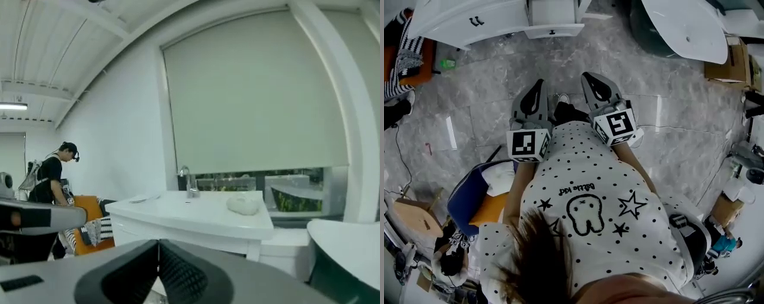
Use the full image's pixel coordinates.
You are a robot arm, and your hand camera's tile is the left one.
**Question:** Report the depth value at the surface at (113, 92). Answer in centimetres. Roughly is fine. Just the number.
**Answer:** 158

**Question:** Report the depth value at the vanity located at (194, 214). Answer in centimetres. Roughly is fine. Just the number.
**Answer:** 70

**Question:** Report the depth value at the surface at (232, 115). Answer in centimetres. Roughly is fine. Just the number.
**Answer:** 114

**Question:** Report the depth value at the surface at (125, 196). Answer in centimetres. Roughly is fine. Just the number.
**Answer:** 137

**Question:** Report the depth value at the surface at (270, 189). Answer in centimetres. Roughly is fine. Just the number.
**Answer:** 165

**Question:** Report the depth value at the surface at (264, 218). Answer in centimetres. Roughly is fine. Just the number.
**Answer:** 50

